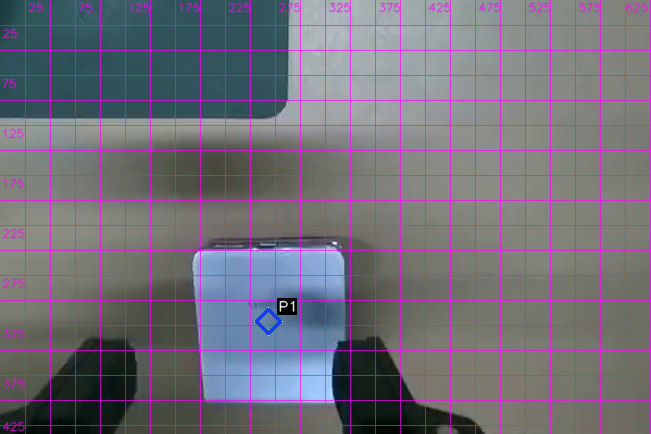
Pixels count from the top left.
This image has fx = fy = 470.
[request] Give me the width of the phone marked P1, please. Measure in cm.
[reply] 7 centimetres
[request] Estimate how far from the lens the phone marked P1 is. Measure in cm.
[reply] 23 centimetres
